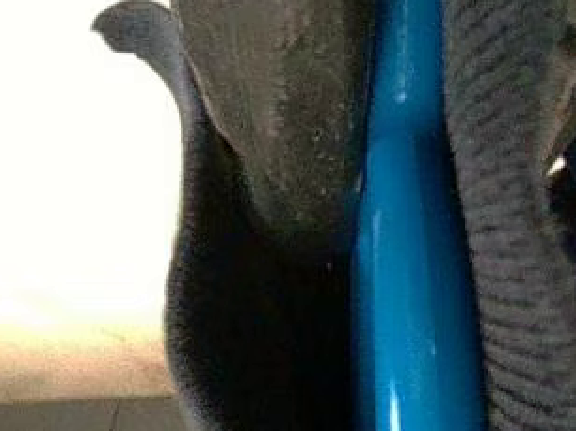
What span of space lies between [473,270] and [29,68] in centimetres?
90.7

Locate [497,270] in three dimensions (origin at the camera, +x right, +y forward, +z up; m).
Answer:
(0.017, 0.059, -0.004)

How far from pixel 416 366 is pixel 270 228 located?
23 millimetres

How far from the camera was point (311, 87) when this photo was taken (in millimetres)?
64

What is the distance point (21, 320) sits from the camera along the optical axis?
3.719ft

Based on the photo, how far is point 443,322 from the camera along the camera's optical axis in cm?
6.2

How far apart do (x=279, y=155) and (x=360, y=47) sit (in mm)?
13

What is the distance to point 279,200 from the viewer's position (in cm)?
7.4

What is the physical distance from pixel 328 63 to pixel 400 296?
0.066 ft

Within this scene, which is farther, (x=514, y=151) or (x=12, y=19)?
(x=12, y=19)

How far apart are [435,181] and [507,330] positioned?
0.046ft

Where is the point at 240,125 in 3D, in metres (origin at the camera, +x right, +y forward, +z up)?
(-0.004, 0.072, 0.008)

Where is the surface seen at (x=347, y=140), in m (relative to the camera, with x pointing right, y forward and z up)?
(0.005, 0.067, 0.007)

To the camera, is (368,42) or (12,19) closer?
(368,42)

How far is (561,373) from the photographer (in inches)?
2.16

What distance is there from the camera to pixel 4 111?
935mm

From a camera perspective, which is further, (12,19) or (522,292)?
(12,19)

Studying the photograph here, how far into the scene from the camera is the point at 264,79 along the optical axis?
0.066 metres

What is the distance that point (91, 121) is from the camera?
0.931 m

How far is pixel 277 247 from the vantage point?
0.079 meters
